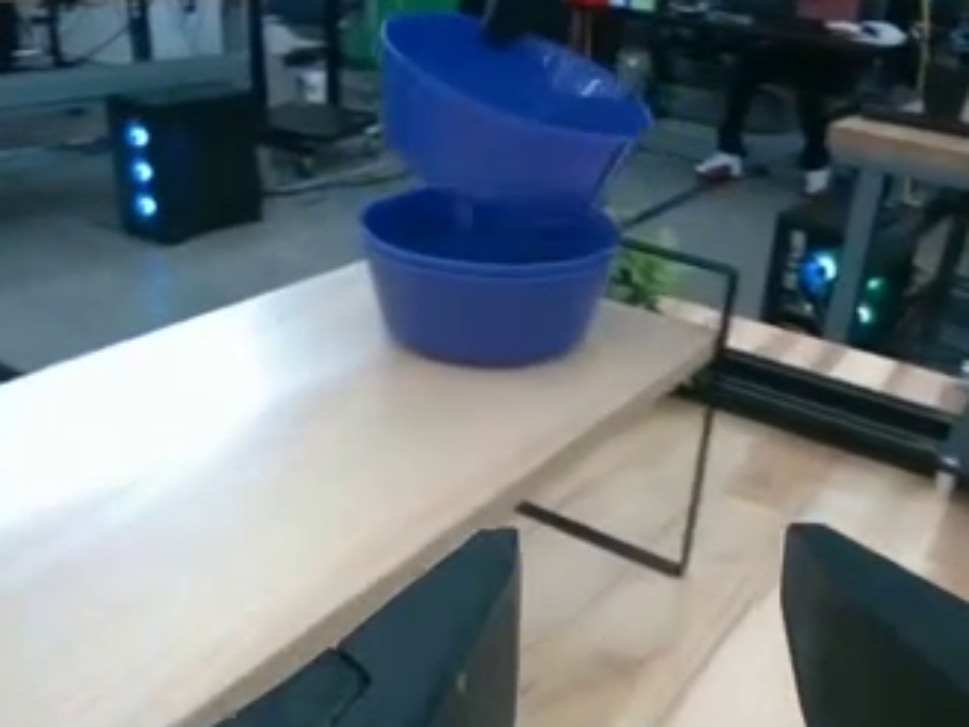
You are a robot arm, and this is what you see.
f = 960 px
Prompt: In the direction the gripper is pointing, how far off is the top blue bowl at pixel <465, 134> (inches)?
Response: 12.2

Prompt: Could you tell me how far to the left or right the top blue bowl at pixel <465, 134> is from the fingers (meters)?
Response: 0.056 to the left

